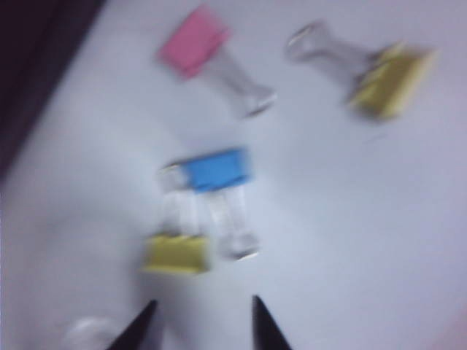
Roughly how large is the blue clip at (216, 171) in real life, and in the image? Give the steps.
Real size: about 2.6 cm
Edges: (188, 178), (246, 164)
Apparent size = sqrt((246 - 188)^2 + (178 - 164)^2) = 60 px
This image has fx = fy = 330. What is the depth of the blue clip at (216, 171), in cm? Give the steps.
Distance = focal length * real size / apparent size = 330 * 2.6 / 60 = 14.3 cm
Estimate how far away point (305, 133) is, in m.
0.14
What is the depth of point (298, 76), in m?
0.14
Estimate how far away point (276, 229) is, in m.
0.14
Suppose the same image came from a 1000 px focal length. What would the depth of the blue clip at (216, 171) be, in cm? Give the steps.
Distance = focal length * real size / apparent size = 1000 * 2.6 / 60 = 43.3 cm
